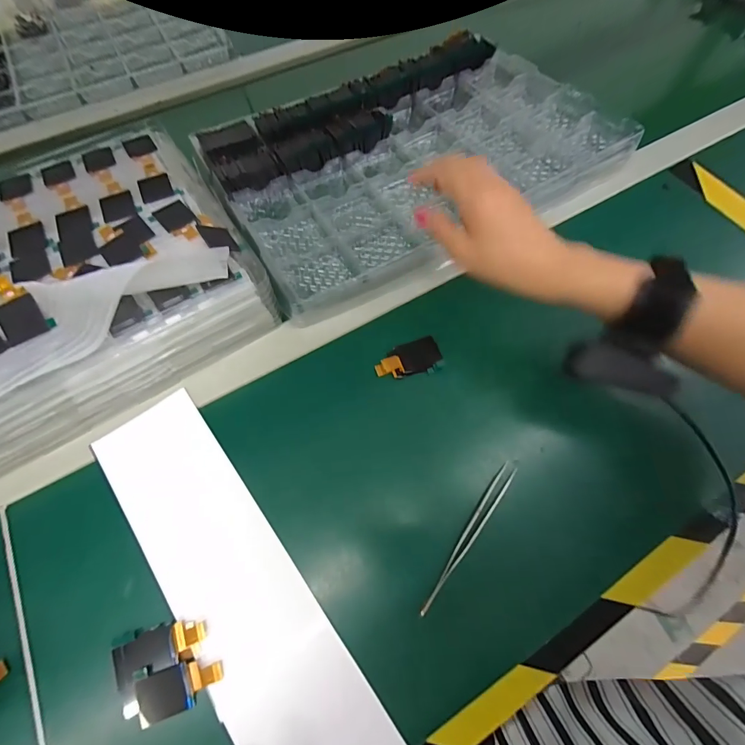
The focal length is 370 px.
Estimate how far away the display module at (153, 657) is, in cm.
25.0
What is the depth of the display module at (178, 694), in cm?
24.2
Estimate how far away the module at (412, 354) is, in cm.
34.1
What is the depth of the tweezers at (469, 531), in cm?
27.9
